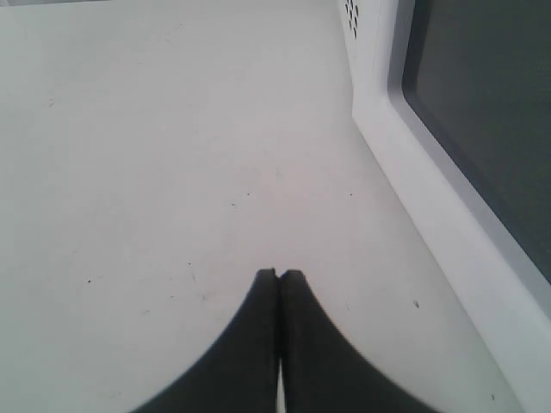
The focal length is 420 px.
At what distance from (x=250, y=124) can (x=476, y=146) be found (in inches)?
9.03

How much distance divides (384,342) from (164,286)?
140 mm

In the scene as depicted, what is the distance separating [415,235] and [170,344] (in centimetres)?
17.7

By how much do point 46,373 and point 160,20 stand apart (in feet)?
1.64

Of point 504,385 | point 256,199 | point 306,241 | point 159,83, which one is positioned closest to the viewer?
point 504,385

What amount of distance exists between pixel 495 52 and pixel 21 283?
12.24 inches

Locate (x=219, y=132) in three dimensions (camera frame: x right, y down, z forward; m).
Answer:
(-0.052, -0.053, 0.402)

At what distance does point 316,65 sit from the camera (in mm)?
485

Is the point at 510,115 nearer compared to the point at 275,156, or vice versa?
the point at 510,115

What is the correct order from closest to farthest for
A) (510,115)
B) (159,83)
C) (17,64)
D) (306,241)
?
(510,115) < (306,241) < (159,83) < (17,64)

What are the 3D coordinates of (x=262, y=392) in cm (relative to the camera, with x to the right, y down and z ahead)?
(-0.2, 3.0, 6.3)

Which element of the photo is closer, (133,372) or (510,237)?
(510,237)

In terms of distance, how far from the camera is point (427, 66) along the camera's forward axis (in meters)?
0.26

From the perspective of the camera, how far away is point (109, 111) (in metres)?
0.44

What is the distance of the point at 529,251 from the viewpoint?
0.633 feet

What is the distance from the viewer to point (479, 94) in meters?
0.21

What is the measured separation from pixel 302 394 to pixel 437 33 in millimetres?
230

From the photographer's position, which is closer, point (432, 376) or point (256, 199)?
point (432, 376)

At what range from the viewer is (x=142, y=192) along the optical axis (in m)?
0.35

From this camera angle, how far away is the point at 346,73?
468mm

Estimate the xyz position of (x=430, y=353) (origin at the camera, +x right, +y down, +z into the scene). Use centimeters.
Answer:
(8.6, 9.2, 23.6)

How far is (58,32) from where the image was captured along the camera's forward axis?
59.2 centimetres

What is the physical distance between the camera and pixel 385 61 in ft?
0.96
